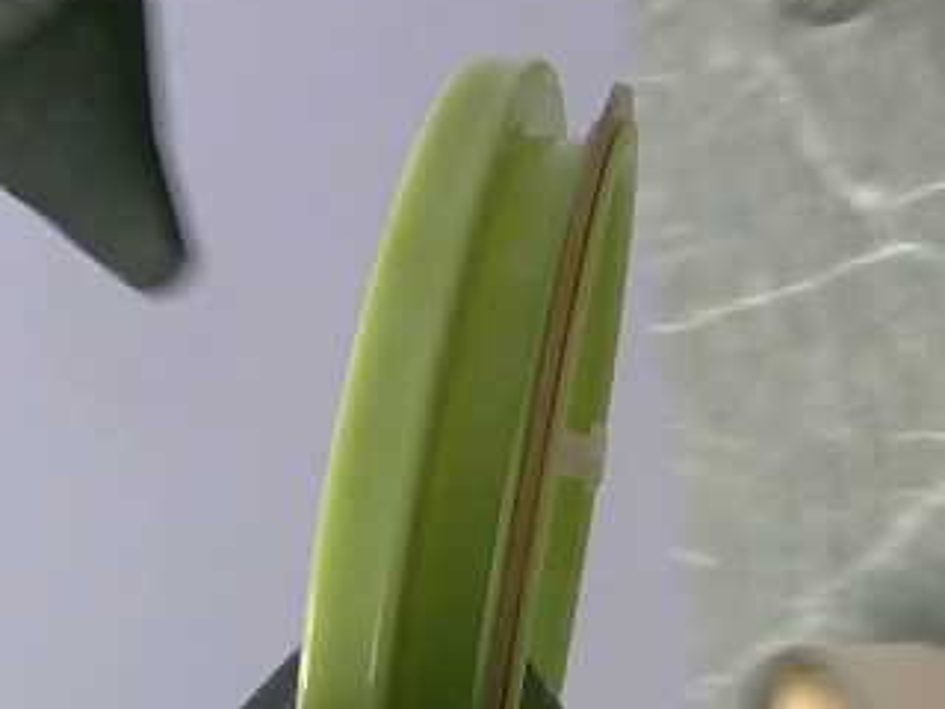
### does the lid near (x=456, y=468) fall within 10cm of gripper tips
yes

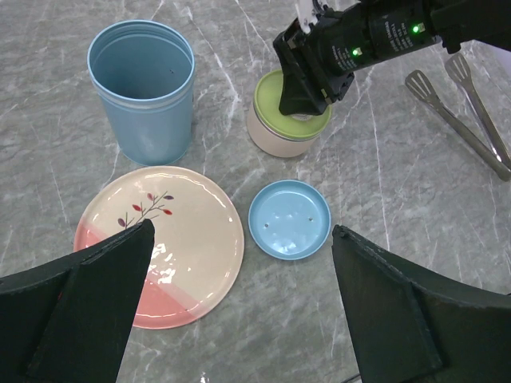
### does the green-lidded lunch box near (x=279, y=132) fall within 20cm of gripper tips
no

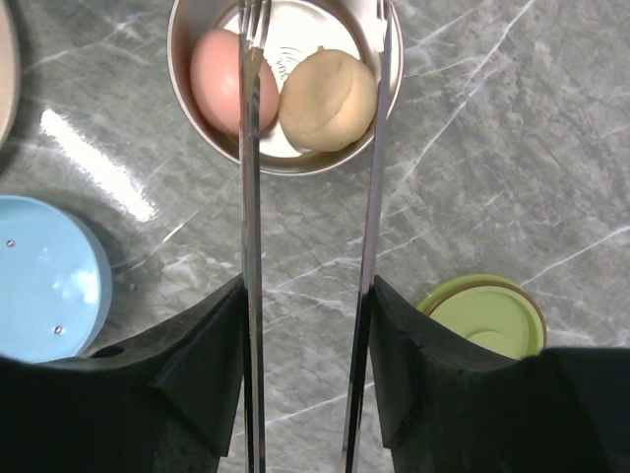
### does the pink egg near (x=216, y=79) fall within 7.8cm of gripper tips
no

